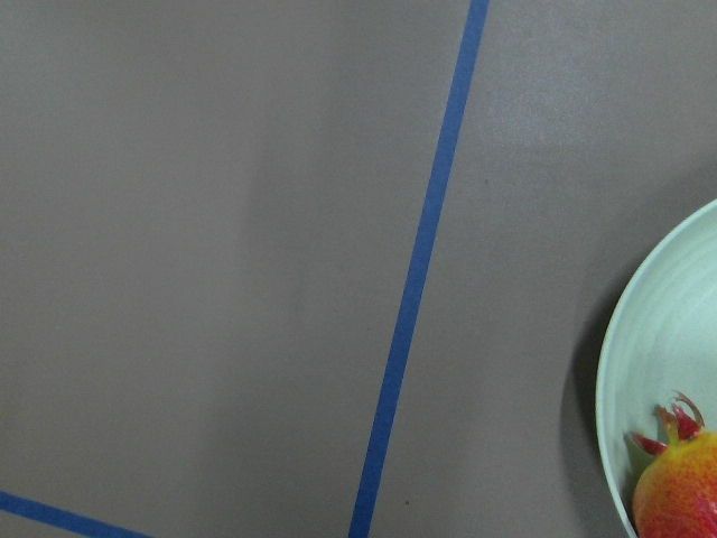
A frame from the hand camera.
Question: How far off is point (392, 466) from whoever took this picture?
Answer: 27.2 cm

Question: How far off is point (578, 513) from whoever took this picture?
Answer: 26.2 cm

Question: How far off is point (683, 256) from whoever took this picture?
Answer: 25.3 cm

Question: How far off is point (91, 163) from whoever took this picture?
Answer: 30.8 cm

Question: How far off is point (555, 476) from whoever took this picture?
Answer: 26.4 cm

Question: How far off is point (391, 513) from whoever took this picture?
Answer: 27.0 cm

